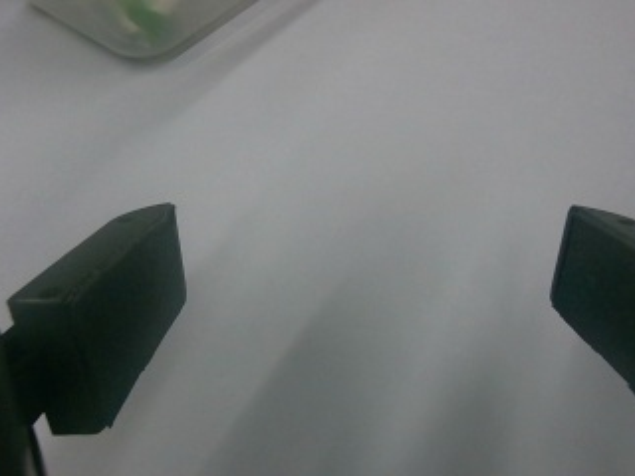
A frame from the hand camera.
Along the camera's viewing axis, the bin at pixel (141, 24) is 7.6 inches out.
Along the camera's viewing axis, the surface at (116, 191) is 6.7 inches out.
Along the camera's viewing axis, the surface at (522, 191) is 5.8 inches out.
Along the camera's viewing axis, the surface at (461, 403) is 4.4 inches out.
